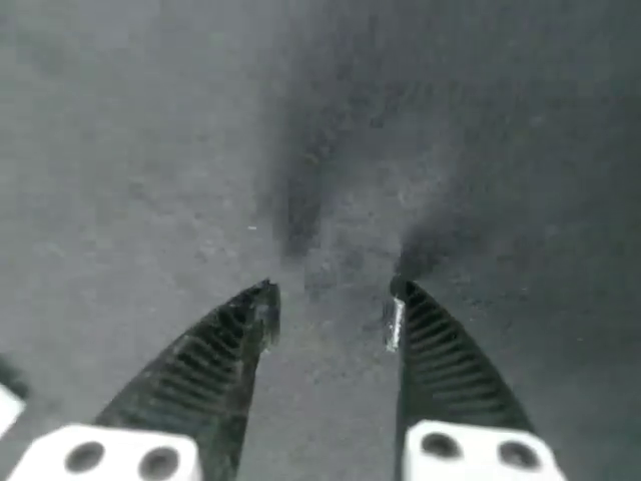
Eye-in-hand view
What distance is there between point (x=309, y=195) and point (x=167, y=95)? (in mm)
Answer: Approx. 58 mm
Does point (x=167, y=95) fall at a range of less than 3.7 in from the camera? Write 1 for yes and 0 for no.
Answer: 0
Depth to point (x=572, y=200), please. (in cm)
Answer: Approx. 15.6 cm
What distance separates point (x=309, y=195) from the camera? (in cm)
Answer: Approx. 16.4 cm
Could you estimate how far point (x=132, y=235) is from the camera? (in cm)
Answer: Approx. 17.8 cm
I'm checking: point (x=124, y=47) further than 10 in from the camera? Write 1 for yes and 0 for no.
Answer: 0
